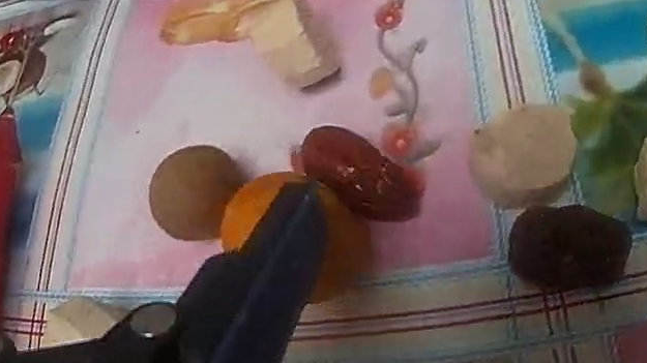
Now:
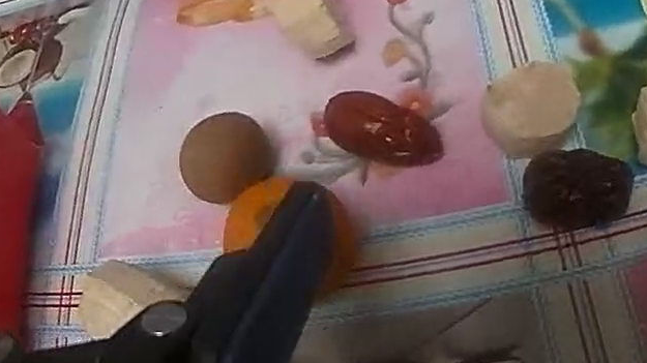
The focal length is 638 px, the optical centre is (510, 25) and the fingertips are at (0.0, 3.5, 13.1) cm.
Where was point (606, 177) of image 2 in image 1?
[601, 237]
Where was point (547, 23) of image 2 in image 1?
[547, 55]
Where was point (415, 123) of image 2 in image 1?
[397, 166]
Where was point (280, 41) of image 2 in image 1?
[262, 67]
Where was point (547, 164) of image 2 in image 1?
[537, 221]
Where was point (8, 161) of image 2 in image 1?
out of view
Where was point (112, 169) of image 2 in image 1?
[87, 192]
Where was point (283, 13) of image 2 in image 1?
[266, 37]
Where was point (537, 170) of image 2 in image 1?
[526, 226]
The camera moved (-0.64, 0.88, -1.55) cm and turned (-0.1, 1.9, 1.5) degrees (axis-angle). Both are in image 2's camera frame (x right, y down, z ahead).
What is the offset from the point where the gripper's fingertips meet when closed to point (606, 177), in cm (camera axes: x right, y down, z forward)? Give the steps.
Match in image 1: (601, 237)
Lens distortion: too large to triangulate
Depth ≈ 14.3 cm
Right of the camera = (x − centre x) × depth / focal length = (606 − 510) × 14.3 / 638 = 2.2 cm
Down from the camera = (y − centre y) × depth / focal length = (177 − 25) × 14.3 / 638 = 3.4 cm
From the fingertips = (right, down, depth) − fingertips = (2.2, 3.4, 14.3) − (0.0, 3.5, 13.1) = (2.2, -0.1, 1.2) cm
Would closing now pinch that exact spot? maybe
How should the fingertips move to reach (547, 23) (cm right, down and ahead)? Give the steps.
Match in image 1: (547, 55)
Lens distortion: small
With the camera's turn undone = (547, 55) rotated by (0.1, -1.9, -1.5) degrees = (527, 53)
Shift in y = 53 − 23 = 30 px
Pixels from centre = 53 − 25 = 28 px
Depth = (focal length × move down − pixels from centre × move ahead) / shift = (638 × 0.88 − 28 × (-1.55)) / 30 = (561.44 − (-43.4)) / 30 = 604.84 / 30 = 20.2 cm
Right of the camera = (x − centre x) × depth / focal length = (547 − 510) × 20.2 / 638 = 1.2 cm
Down from the camera = (y − centre y) × depth / focal length = (23 − 25) × 20.2 / 638 = -0.1 cm
From the fingertips = (right, down, depth) − fingertips = (1.2, -0.1, 20.2) − (0.0, 3.5, 13.1) = (1.2, -3.6, 7.1) cm
Would closing now pinch that exact spot? no
